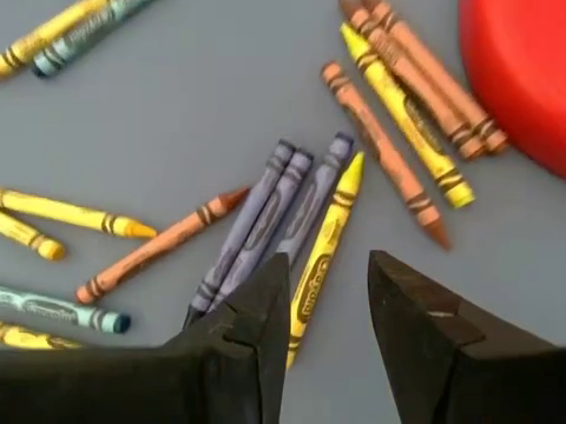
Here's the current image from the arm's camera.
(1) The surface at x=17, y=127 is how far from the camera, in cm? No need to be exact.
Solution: Estimated at 20 centimetres.
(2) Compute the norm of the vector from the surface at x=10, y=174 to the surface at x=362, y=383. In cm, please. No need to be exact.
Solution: Close to 19 centimetres.
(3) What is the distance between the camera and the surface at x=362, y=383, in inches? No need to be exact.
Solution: Roughly 6 inches from the viewpoint.
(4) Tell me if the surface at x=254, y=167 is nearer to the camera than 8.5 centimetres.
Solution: no
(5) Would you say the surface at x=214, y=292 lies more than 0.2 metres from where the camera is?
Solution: no
